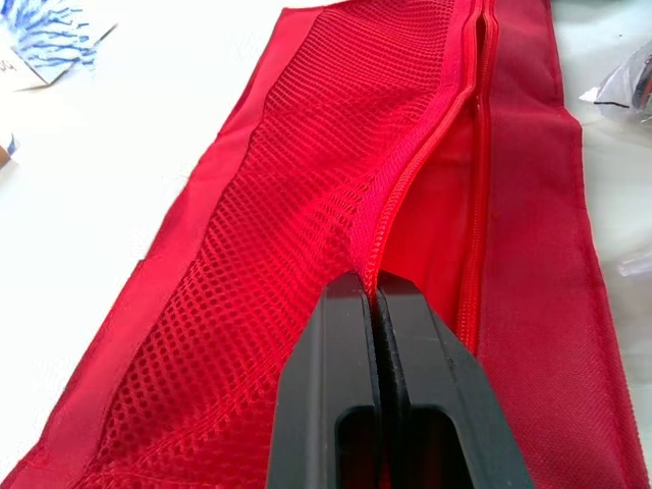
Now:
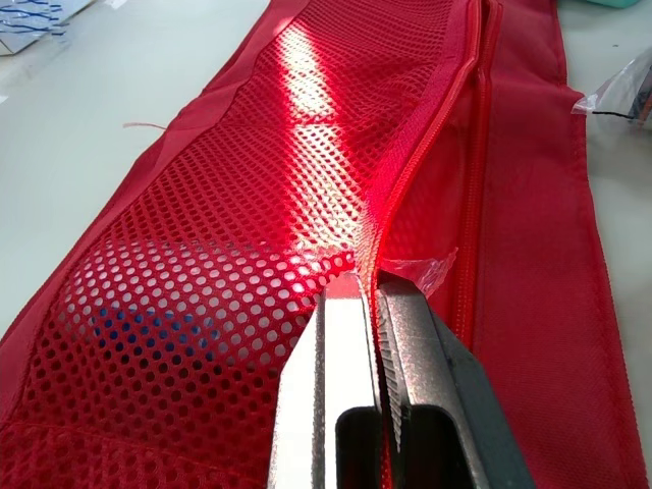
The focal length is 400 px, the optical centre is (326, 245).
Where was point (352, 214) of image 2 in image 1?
hidden
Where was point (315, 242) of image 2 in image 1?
hidden
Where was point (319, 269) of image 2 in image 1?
hidden
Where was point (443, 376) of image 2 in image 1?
on the gripper
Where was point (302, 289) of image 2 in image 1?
hidden
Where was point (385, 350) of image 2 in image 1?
on the gripper
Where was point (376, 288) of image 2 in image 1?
on the gripper
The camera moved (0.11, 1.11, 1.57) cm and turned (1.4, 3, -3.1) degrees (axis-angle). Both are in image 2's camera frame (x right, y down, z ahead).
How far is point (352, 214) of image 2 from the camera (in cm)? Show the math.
Same point in image 1: hidden, so can't triangulate
Estimated depth ≈ 12.5 cm
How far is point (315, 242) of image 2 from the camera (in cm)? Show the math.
Same point in image 1: hidden, so can't triangulate
Estimated depth ≈ 11.8 cm
